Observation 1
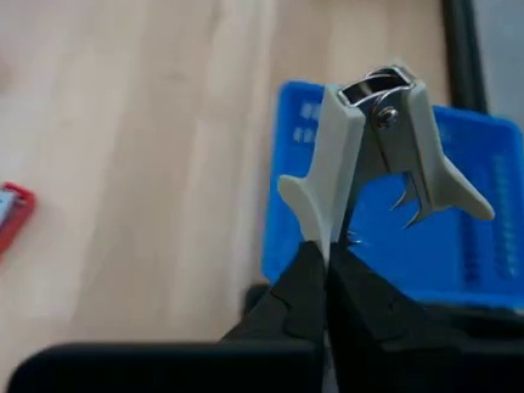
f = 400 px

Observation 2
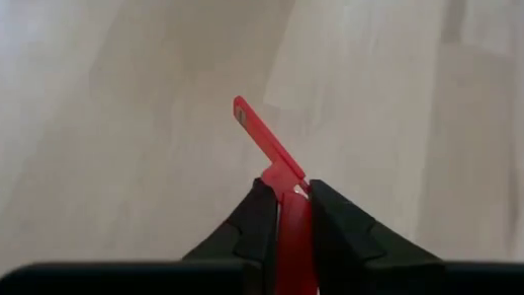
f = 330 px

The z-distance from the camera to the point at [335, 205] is 8cm.
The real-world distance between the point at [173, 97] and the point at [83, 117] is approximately 5cm.
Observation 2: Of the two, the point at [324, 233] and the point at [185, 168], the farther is the point at [185, 168].
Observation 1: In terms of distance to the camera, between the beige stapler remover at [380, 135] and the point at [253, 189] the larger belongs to the point at [253, 189].
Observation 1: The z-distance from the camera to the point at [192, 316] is 23cm.
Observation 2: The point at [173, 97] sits 17cm from the camera.
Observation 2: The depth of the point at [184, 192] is 16cm.
